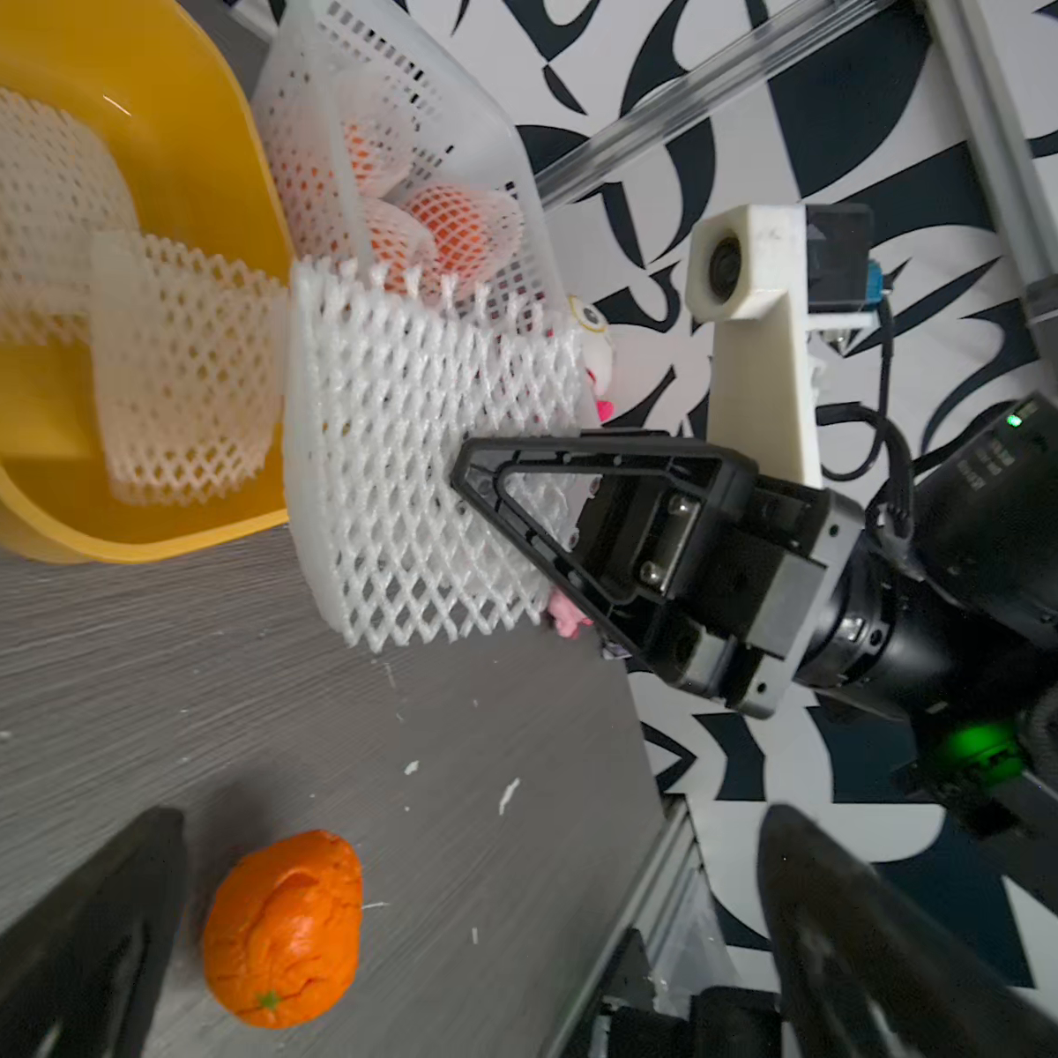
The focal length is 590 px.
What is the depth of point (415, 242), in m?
0.369
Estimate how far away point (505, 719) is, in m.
0.483
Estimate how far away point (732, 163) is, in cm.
63.2
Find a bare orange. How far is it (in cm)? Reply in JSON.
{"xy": [284, 927], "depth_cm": 22.9}
